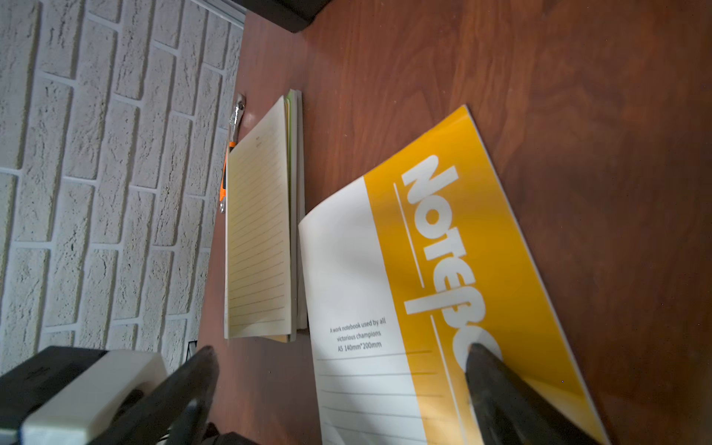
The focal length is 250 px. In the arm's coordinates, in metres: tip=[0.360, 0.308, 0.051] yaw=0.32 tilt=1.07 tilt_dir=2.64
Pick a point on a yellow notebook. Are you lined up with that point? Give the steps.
Yellow notebook: at (424, 282)
Where the gripper would land if it went straight down: (409, 345)
Error right in the picture ≈ 0.009 m
Error up in the picture ≈ 0.028 m
Picture right, in the arm's axes = (cos(yaw), sin(yaw)) = (cos(0.32), sin(0.32)) = (0.949, 0.315)
Picture up, in the arm's axes = (-sin(yaw), cos(yaw)) = (-0.315, 0.949)
Move = error right × picture right + error up × picture up = 0.009 × (0.949, 0.315) + 0.028 × (-0.315, 0.949) = (0.000, 0.029) m
New position = tip + move = (0.360, 0.308) + (0.000, 0.029) = (0.360, 0.337) m
Length of the move = √(0.000² + 0.029²) = 0.029 m
Lined up (within 0.02 m)? 0.029 ≥ 0.02, so no
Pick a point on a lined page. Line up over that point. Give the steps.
Lined page: at (258, 272)
Where the gripper would land if it went straight down: (409, 345)
Error right in the picture ≈ -0.153 m
Error up in the picture ≈ 0.035 m
Picture right, in the arm's axes = (cos(yaw), sin(yaw)) = (cos(0.32), sin(0.32)) = (0.949, 0.315)
Picture up, in the arm's axes = (-sin(yaw), cos(yaw)) = (-0.315, 0.949)
Move = error right × picture right + error up × picture up = -0.153 × (0.949, 0.315) + 0.035 × (-0.315, 0.949) = (-0.156, -0.015) m
New position = tip + move = (0.360, 0.308) + (-0.156, -0.015) = (0.204, 0.293) m
Length of the move = √((-0.156)² + (-0.015)²) = 0.157 m
Lined up before the move (within 0.02 m)? 0.157 ≥ 0.02, so no
